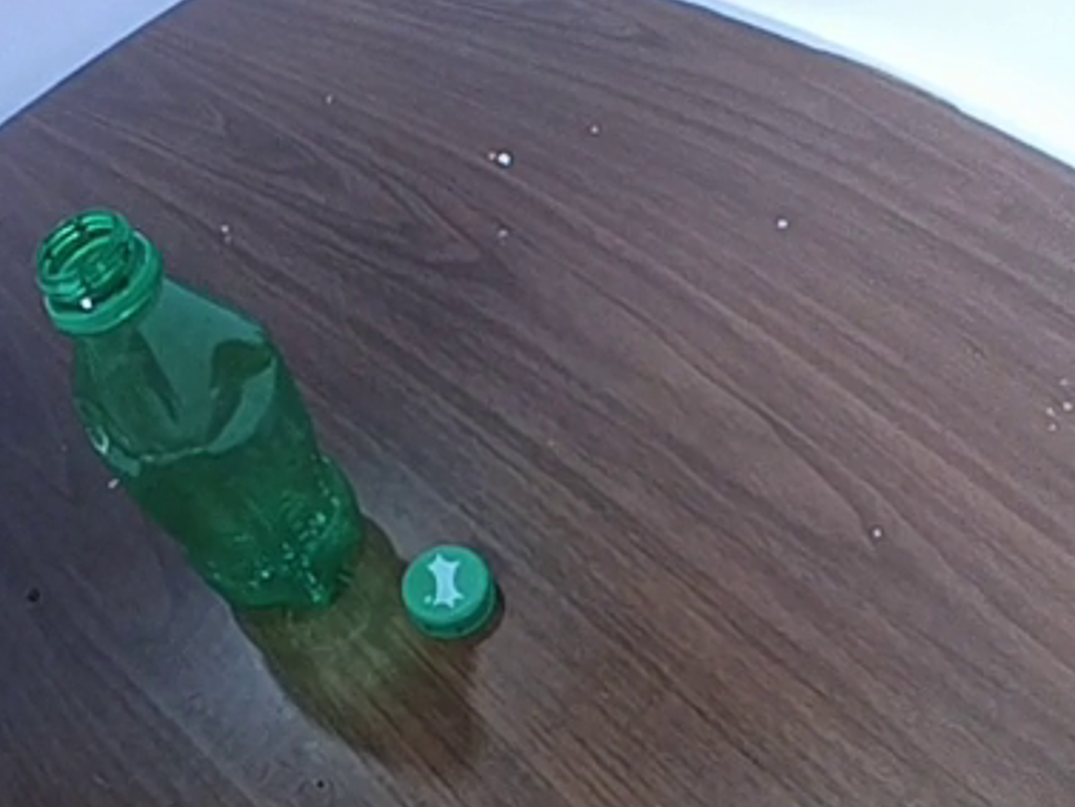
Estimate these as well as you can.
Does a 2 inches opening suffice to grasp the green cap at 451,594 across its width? yes
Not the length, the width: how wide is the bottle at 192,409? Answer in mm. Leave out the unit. 56
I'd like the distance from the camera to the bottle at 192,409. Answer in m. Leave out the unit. 0.250
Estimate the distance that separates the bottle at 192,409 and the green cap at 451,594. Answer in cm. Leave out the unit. 10.9
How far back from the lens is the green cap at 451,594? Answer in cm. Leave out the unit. 31.3
